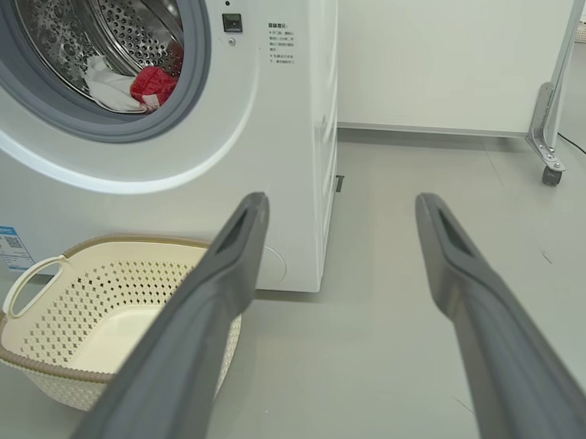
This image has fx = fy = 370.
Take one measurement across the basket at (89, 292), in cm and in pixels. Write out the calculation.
Actual span ≈ 22.6 cm
Edges: (28, 377), (132, 236)
Span in pixels = √((132 - 28)² + (377 - 236)²) = 175 px
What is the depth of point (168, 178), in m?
0.548
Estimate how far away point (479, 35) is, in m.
0.935
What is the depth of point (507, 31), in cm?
91.9
